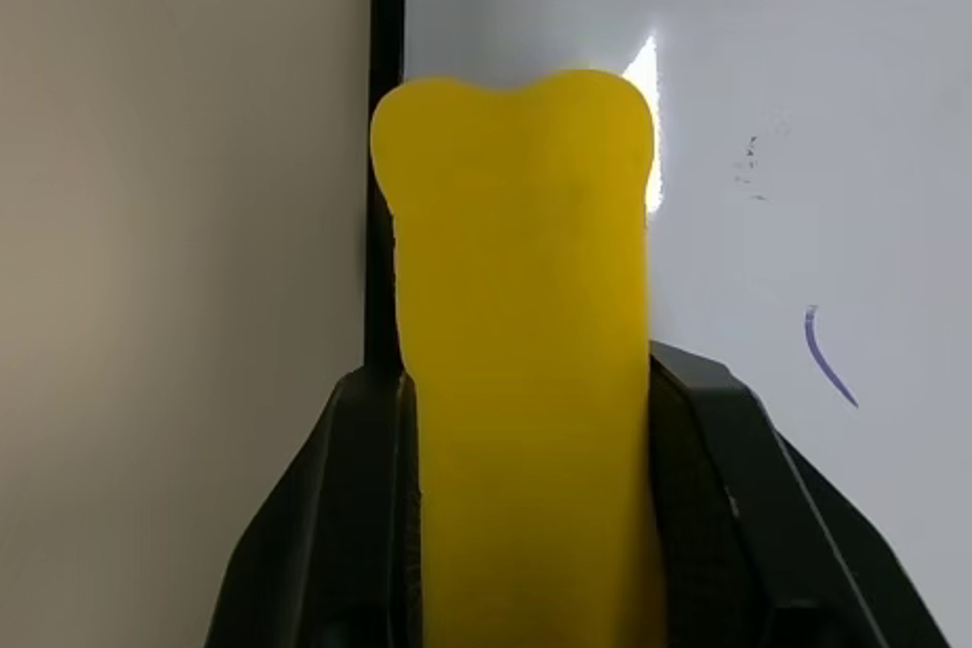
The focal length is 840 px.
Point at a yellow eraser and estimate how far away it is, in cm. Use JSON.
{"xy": [512, 188], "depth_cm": 9.1}
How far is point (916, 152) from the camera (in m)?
0.116
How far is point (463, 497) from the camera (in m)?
0.083
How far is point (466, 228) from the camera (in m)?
0.090
